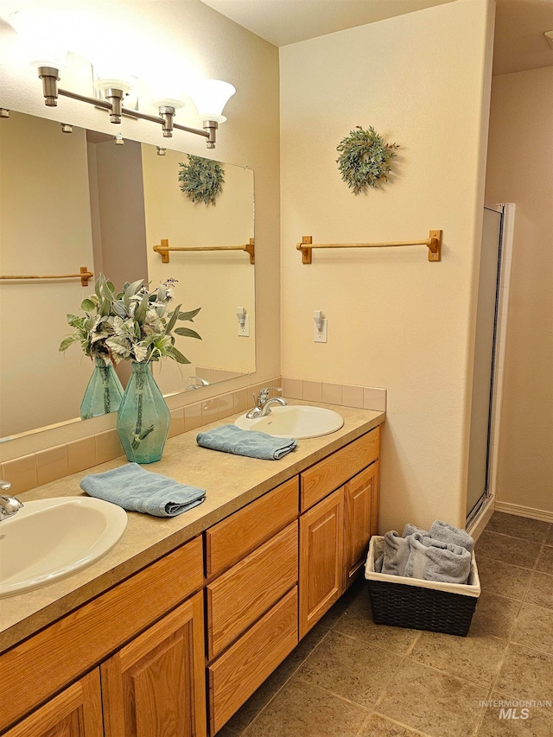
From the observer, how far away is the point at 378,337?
2578 millimetres

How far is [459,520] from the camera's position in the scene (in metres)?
2.54

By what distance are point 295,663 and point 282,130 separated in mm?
2264

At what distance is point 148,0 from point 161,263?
88cm

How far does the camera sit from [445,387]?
2455 mm

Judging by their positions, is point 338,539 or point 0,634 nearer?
point 0,634

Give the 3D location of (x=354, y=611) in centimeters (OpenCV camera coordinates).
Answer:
(33, 102, 242)

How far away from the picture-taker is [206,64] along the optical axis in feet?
7.31

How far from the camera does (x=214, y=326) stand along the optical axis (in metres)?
2.41

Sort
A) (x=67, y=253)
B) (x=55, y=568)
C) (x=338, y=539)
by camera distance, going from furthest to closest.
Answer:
(x=338, y=539)
(x=67, y=253)
(x=55, y=568)

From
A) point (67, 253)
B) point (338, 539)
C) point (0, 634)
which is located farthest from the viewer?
point (338, 539)

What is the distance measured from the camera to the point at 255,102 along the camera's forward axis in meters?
2.52

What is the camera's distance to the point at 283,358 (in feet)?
9.38

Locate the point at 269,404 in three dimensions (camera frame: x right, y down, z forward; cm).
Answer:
(-3, 16, 247)

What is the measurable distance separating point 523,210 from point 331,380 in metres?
1.42

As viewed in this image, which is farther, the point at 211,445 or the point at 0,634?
the point at 211,445

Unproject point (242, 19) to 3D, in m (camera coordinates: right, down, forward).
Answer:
(-0.14, -1.40, 2.32)

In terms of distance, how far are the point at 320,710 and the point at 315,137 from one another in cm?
228

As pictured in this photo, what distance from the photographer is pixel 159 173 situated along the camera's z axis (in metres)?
2.09

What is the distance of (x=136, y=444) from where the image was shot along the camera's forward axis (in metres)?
1.88

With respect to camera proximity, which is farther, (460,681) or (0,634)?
(460,681)

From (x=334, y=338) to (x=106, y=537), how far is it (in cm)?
159

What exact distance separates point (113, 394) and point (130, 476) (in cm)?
35
